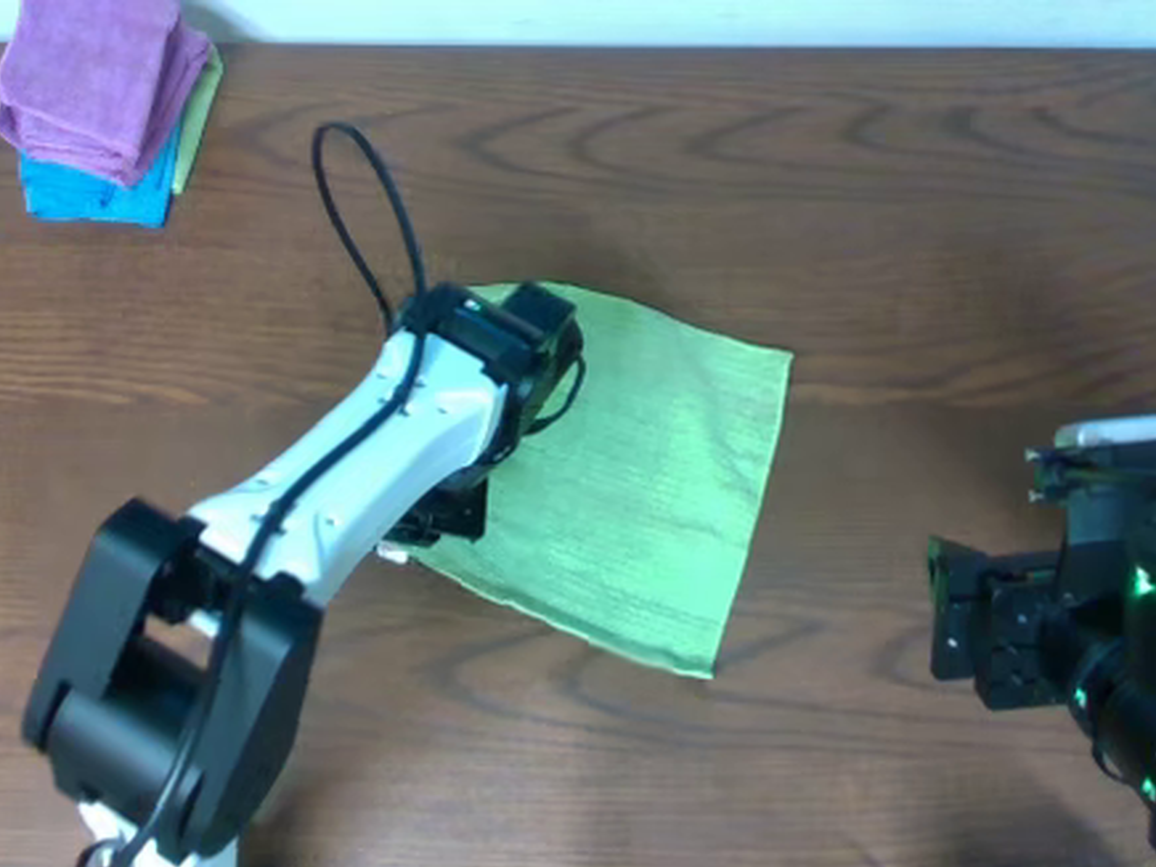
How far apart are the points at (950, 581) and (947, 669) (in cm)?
5.2
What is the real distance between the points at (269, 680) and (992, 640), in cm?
31.4
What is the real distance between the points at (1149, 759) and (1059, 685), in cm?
7.3
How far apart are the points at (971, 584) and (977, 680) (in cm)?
4.5
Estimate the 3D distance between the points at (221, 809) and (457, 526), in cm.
32.7
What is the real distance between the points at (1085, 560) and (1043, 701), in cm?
6.8
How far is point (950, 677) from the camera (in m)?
0.578
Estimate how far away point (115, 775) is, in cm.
48.3
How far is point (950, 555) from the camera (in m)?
0.553
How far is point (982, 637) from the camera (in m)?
0.562
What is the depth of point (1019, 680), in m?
0.548
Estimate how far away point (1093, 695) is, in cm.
49.6
